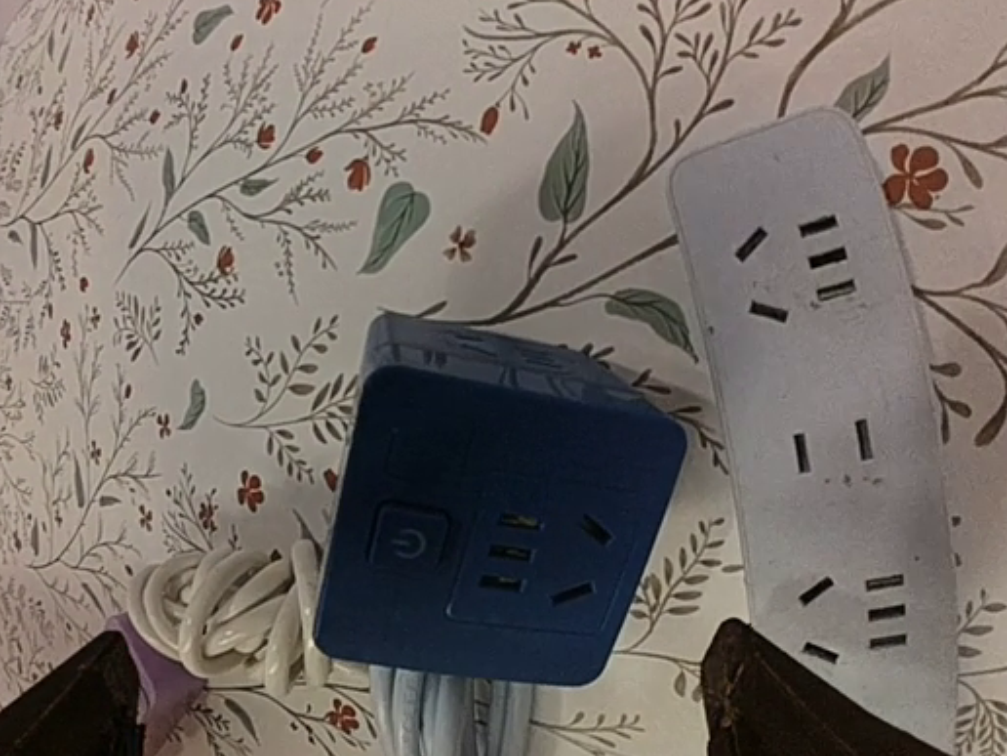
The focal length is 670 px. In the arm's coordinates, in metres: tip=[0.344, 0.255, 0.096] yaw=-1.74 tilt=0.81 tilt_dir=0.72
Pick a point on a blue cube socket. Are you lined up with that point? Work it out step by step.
Blue cube socket: at (508, 479)
Spot straight below the gripper: (514, 618)
Offset right in the image: about 0.002 m
Offset up in the image: about 0.028 m
Image right, in the arm's axes = (cos(yaw), sin(yaw)) = (cos(-1.74), sin(-1.74)) = (-0.168, -0.986)
Image up, in the arm's axes = (-sin(yaw), cos(yaw)) = (0.986, -0.168)
Move = offset right * image right + offset up * image up = 0.002 * (-0.168, -0.986) + 0.028 * (0.986, -0.168) = (0.027, -0.007) m
Goal = tip + move = (0.344, 0.255) + (0.027, -0.007) = (0.371, 0.248) m
Length of the move = sqrt(0.027^2 + (-0.007)^2) = 0.028 m
Lined up (within 0.02 m)? 0.028 >= 0.02, so no
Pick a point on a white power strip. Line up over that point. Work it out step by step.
White power strip: at (814, 338)
Spot straight below the gripper: (514, 618)
Offset right in the image: about 0.050 m
Offset up in the image: about 0.050 m
Image right, in the arm's axes = (cos(yaw), sin(yaw)) = (cos(-1.74), sin(-1.74)) = (-0.168, -0.986)
Image up, in the arm's axes = (-sin(yaw), cos(yaw)) = (0.986, -0.168)
Move = offset right * image right + offset up * image up = 0.050 * (-0.168, -0.986) + 0.050 * (0.986, -0.168) = (0.041, -0.058) m
Goal = tip + move = (0.344, 0.255) + (0.041, -0.058) = (0.385, 0.197) m
Length of the move = sqrt(0.041^2 + (-0.058)^2) = 0.071 m
Lined up already (within 0.02 m)? 0.071 >= 0.02, so no
